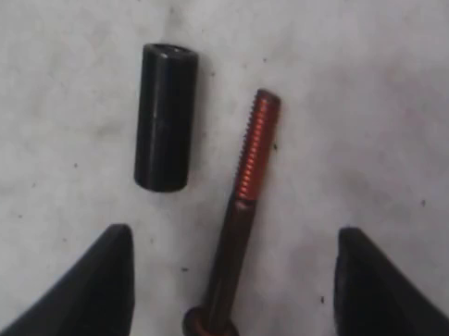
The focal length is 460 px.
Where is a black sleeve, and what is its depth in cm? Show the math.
Location: (167, 117)
Edges: (160, 192), (171, 44)
Apparent size = sqrt((171 - 160)^2 + (192 - 44)^2) = 148 px
Physical size ≈ 4.3 cm
Distance from the camera = focal length * physical size / apparent size = 460 * 4.3 / 148 = 13.4 cm
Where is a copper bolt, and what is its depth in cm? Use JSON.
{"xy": [243, 197], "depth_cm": 14.4}
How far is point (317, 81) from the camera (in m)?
0.140
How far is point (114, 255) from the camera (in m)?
0.103
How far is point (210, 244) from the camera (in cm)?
15.6
